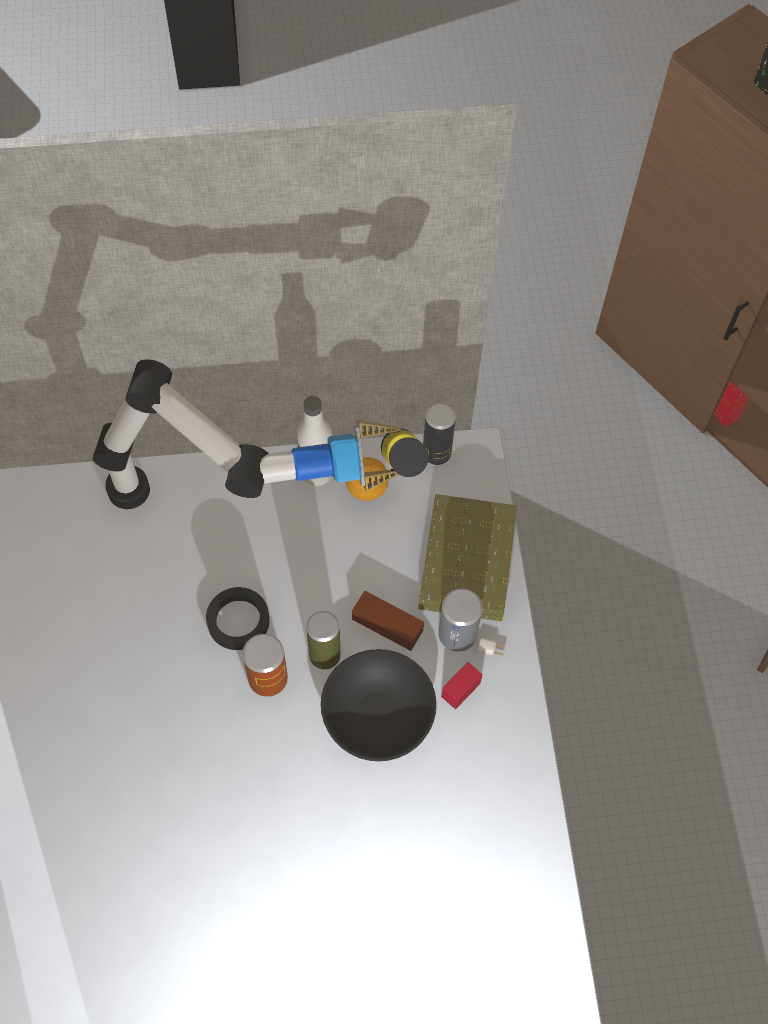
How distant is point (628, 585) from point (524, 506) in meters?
0.30

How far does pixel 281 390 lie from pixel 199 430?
0.72m

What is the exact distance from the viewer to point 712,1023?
8.252ft

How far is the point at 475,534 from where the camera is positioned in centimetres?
225.0

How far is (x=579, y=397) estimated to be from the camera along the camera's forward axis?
3.17m

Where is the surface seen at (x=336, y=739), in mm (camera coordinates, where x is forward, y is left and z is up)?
(2075, 76, -364)

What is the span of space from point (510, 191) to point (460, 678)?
1.76 m

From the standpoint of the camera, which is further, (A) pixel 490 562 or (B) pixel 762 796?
(B) pixel 762 796

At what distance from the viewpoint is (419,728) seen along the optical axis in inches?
82.97

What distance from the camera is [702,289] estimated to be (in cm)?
279.3

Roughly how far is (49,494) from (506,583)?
828 millimetres

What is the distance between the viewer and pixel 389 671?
2.15 meters

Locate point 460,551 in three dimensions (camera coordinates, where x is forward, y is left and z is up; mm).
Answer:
(2235, -132, -68)

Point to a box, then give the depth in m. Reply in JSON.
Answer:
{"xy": [468, 553], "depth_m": 2.233}

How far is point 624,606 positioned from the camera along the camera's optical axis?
2.92 metres

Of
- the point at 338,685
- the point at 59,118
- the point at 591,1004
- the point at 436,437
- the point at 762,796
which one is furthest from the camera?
the point at 59,118

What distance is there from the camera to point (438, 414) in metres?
2.25

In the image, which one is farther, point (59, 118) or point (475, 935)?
point (59, 118)
